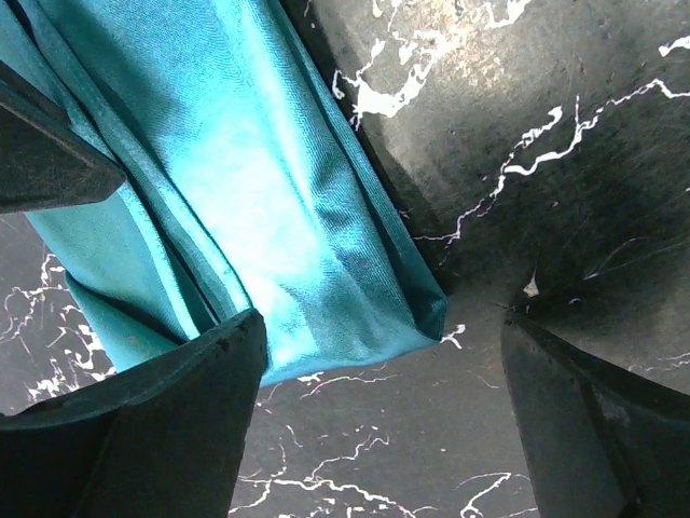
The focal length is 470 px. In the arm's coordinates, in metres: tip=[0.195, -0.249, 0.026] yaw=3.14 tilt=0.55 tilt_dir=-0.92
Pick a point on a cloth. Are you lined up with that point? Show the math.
Cloth: at (250, 220)
Spot straight below the gripper: (387, 310)
Gap right in the picture ≈ -0.055 m
Gap up in the picture ≈ 0.022 m
Picture right, in the arm's axes = (cos(yaw), sin(yaw)) = (cos(3.14), sin(3.14)) = (-1.000, 0.002)
Picture up, in the arm's axes = (-sin(yaw), cos(yaw)) = (-0.002, -1.000)
Move = gap right × picture right + gap up × picture up = -0.055 × (-1.000, 0.002) + 0.022 × (-0.002, -1.000) = (0.055, -0.022) m
New position = tip + move = (0.195, -0.249) + (0.055, -0.022) = (0.250, -0.271) m
Length of the move = √(0.055² + (-0.022)²) = 0.059 m
Lined up (within 0.02 m)? 0.059 ≥ 0.02, so no
